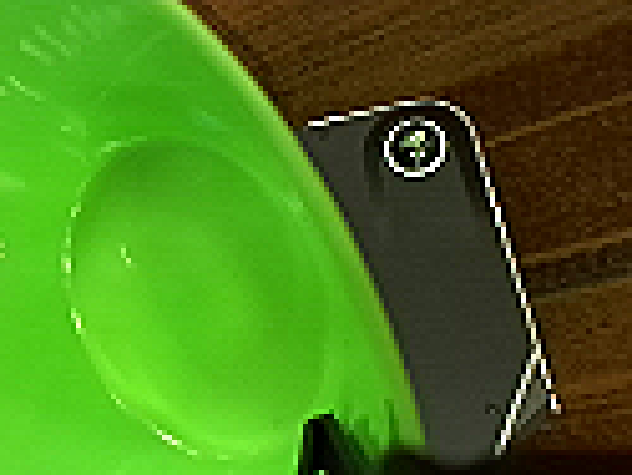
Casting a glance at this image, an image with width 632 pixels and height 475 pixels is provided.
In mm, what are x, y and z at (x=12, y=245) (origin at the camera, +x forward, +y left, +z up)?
(157, 111, -3)

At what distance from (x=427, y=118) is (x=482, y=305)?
0.183 meters

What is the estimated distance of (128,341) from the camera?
0.164m

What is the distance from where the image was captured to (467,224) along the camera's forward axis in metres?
0.422

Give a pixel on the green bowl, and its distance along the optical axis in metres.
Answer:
(103, 255), 0.162 metres

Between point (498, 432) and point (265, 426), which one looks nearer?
point (265, 426)

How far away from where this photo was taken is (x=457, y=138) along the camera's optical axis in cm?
44.6

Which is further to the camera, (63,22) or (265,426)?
(265,426)

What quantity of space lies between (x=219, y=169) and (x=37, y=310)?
89mm

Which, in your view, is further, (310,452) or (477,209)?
(477,209)

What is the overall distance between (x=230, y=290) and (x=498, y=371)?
31.1 cm

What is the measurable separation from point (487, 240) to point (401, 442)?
1.148 feet

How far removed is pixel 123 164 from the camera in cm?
15.7

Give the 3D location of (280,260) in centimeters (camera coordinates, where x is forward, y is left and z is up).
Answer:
(14.6, 1.2, -0.7)

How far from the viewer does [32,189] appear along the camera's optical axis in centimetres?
15.6

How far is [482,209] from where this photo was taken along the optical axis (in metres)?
0.423

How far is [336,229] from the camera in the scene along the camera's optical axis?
9.2 cm

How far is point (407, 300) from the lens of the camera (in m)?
0.418
